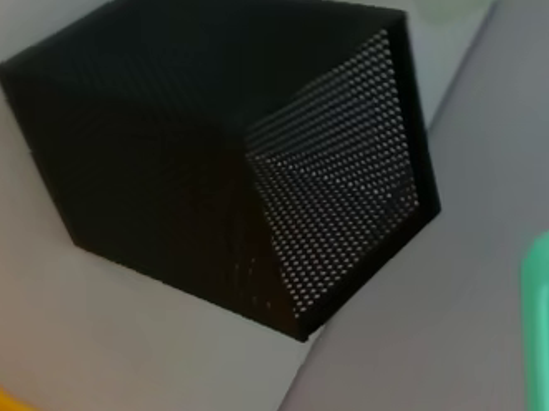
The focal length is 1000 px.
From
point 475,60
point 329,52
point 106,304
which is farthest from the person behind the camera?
point 475,60

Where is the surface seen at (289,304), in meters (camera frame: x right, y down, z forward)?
(0.004, 0.027, 0.278)

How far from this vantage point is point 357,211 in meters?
0.298

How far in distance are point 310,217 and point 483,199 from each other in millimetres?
197

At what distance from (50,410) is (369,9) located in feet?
0.608

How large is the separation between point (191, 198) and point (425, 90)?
23.6cm

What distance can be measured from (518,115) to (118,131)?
24.4 centimetres

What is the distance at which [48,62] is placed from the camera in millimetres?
314

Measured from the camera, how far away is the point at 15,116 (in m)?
0.327

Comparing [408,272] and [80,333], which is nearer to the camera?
[80,333]

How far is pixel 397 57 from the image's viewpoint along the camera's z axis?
293 mm

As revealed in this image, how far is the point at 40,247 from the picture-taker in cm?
34.8

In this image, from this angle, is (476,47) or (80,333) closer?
(80,333)

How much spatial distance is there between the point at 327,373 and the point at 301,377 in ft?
0.046

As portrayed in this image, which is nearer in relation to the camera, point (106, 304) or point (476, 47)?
point (106, 304)

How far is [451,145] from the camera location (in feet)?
1.598

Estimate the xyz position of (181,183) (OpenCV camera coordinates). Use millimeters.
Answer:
(-26, -6, 282)

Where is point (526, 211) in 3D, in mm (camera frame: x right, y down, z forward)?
(113, 3, 445)

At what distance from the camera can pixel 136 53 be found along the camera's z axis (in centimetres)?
30.4

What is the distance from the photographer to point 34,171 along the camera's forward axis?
0.339 metres

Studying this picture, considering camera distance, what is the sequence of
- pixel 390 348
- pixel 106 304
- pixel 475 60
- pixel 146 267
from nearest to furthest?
pixel 146 267 → pixel 106 304 → pixel 390 348 → pixel 475 60

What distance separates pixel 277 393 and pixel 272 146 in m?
0.219

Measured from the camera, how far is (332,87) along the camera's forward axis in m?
0.278
